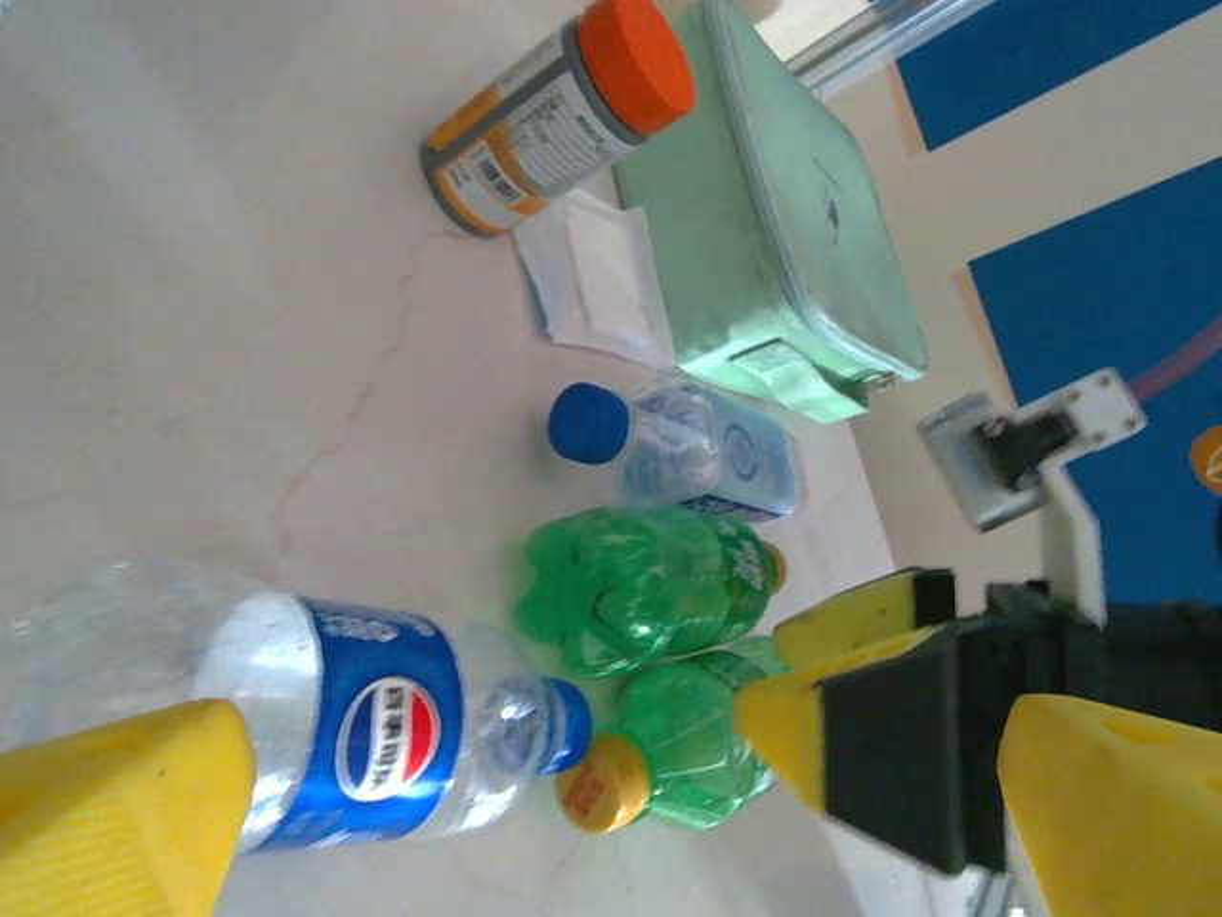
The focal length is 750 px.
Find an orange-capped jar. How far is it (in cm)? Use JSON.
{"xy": [604, 85], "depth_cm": 27.0}
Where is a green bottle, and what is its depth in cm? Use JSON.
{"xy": [634, 587], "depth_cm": 26.2}
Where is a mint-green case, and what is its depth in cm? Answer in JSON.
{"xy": [787, 297], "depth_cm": 39.6}
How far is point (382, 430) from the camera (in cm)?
26.4
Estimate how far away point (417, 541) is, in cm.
26.1
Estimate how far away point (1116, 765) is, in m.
0.07
